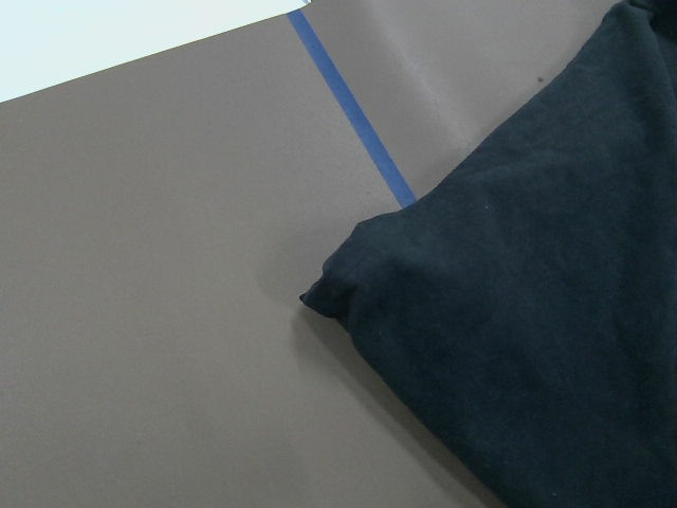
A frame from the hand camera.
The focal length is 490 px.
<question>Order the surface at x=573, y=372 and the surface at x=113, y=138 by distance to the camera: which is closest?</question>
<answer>surface at x=573, y=372</answer>
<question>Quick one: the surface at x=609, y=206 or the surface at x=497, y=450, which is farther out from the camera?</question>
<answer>surface at x=609, y=206</answer>
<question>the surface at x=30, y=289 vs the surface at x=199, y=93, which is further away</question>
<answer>surface at x=199, y=93</answer>
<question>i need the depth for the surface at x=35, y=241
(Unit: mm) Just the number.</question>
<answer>257</answer>
